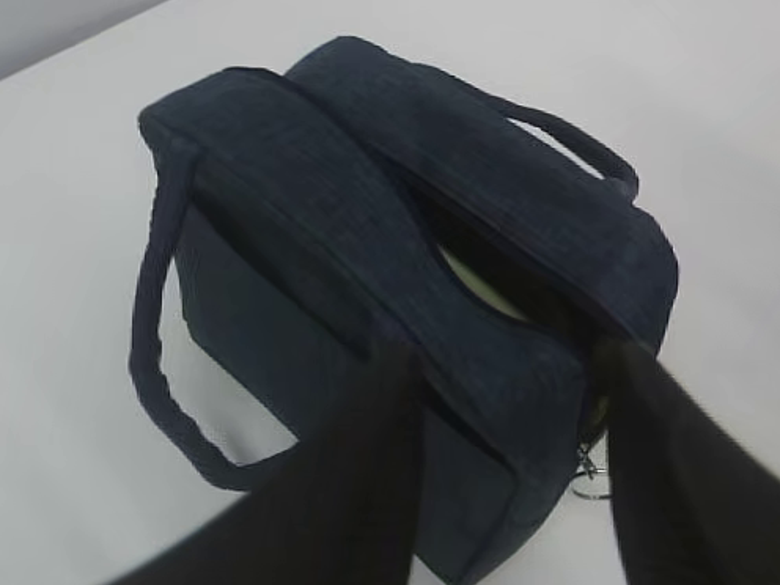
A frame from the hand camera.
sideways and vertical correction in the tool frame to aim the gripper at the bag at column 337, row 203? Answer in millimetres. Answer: 66 to the left and 29 down
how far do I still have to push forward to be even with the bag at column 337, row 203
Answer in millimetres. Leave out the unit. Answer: 168
